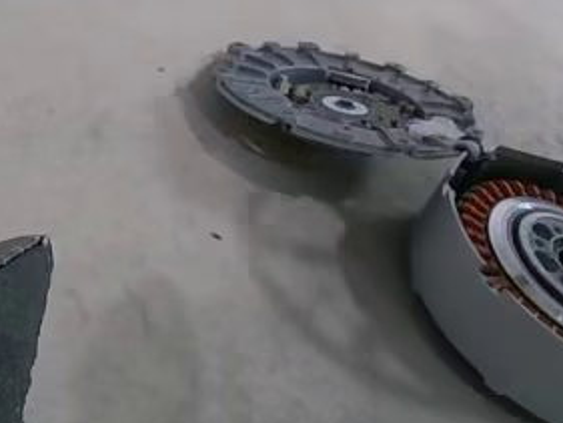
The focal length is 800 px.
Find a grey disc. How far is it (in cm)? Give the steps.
Location: (349, 103)
Edge pixels: (219, 68), (479, 136)
Apparent size = √((479 − 219)² + (136 − 68)²) = 269 px
Actual size ≈ 7.7 cm
Depth = focal length × actual size ÷ apparent size = 800 × 7.7 ÷ 269 = 22.9 cm
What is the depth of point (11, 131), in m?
0.192
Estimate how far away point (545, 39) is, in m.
0.400
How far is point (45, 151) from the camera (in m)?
0.191
